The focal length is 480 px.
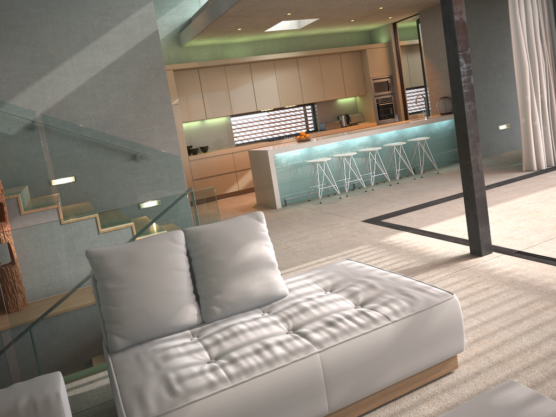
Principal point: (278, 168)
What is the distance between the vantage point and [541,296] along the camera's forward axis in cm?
301

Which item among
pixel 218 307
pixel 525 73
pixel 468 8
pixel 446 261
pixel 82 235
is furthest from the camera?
pixel 468 8

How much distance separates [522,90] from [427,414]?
602 centimetres

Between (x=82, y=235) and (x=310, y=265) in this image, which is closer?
(x=82, y=235)

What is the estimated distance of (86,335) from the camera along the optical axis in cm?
291

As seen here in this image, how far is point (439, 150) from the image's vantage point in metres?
8.75

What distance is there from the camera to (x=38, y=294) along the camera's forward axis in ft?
9.16

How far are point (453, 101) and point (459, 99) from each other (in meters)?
0.06

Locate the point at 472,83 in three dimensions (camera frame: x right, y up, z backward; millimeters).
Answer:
(1529, 667, -3768)

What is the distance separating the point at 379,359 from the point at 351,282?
0.62 meters

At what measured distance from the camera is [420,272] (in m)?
3.75

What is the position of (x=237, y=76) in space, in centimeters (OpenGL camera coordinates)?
(-79, 177, -928)

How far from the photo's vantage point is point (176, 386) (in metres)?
1.86

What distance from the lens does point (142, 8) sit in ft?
20.7

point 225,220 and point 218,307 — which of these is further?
point 225,220

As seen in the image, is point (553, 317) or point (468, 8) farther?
point (468, 8)

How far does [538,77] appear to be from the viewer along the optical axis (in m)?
6.91

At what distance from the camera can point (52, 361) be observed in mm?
2835

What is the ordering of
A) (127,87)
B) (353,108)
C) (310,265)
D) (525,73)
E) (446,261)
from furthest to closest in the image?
1. (353,108)
2. (525,73)
3. (127,87)
4. (310,265)
5. (446,261)

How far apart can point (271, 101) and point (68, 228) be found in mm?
7062

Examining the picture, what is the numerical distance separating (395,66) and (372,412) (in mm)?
9160

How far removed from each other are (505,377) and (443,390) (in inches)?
12.1

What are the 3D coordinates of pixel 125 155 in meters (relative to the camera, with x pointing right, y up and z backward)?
(-1.59, 0.14, -5.01)
